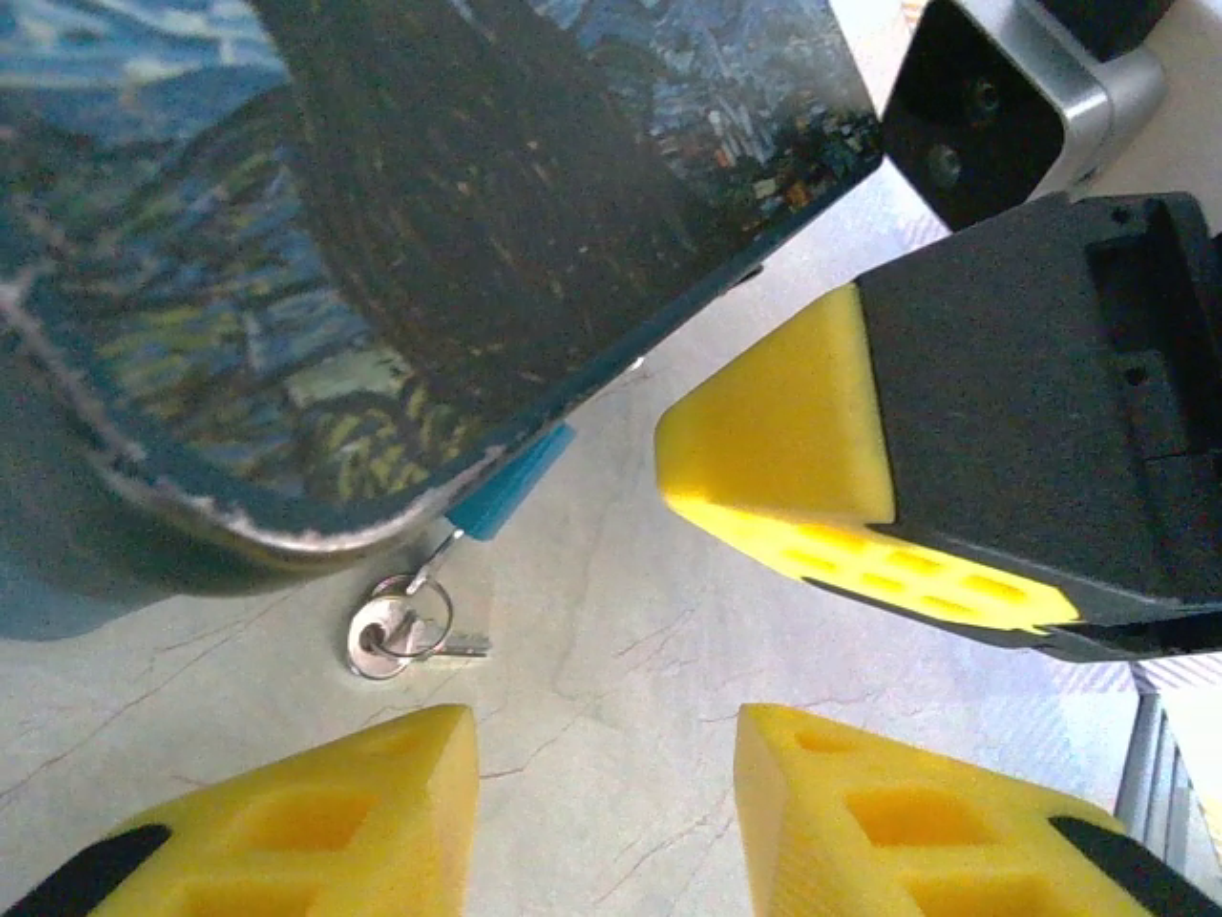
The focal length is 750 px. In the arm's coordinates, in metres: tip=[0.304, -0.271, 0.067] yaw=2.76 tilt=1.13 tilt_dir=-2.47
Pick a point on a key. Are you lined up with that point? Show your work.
Key: pixel (401, 631)
Going straight down, the gripper lands at: (387, 764)
Gap right in the picture ≈ 0.000 m
Gap up in the picture ≈ 0.022 m
Picture right, in the arm's axes = (cos(yaw), sin(yaw)) = (cos(2.76), sin(2.76)) = (-0.928, 0.372)
Picture up, in the arm's axes = (-sin(yaw), cos(yaw)) = (-0.372, -0.928)
Move = gap right · picture right + gap up · picture up = 0.000 · (-0.928, 0.372) + 0.022 · (-0.372, -0.928) = (-0.008, -0.020) m
Goal = tip + move = (0.304, -0.271) + (-0.008, -0.020) = (0.296, -0.291) m
Distance to move = √((-0.008)² + (-0.020)²) = 0.022 m
Lined up (within 0.02 m)? 0.022 ≥ 0.02, so no
